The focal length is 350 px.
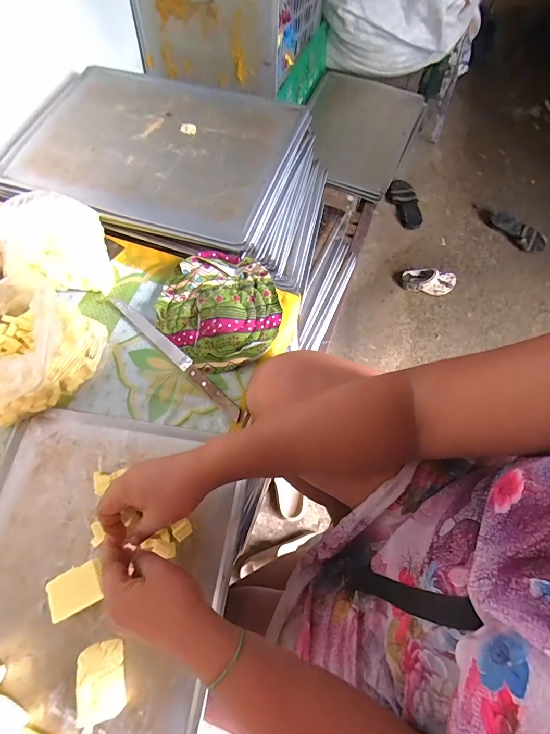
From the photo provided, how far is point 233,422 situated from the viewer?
1.536 ft

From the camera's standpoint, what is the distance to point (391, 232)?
157.3 cm

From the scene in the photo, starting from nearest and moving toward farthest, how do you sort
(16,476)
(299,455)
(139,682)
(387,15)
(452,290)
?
(299,455)
(139,682)
(16,476)
(387,15)
(452,290)

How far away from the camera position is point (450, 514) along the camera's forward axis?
0.331 metres

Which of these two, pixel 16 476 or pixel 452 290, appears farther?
pixel 452 290

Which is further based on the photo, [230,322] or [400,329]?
[400,329]

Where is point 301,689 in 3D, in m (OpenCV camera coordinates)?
(0.023, 0.281, 0.292)

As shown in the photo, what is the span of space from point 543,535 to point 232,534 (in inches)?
13.03

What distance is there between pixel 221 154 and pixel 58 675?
2.485 ft

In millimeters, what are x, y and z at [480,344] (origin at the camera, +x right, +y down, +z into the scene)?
(783, -85, 1290)

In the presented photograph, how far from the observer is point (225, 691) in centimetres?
27.6

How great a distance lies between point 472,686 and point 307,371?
0.964ft

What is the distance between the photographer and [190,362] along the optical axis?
50.9 centimetres

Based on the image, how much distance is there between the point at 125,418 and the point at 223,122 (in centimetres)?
53.6

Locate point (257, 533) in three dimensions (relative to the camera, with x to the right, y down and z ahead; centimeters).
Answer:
(-5.7, 54.6, 112.1)

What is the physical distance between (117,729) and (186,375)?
0.399m

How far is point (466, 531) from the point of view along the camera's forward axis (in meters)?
0.304

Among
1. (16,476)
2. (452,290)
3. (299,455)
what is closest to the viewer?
(299,455)

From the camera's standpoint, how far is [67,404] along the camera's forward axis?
49.8 cm

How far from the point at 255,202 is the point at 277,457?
0.430 meters

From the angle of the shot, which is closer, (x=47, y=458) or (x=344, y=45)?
(x=47, y=458)

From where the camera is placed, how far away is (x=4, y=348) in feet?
1.641

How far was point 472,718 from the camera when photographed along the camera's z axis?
206 mm
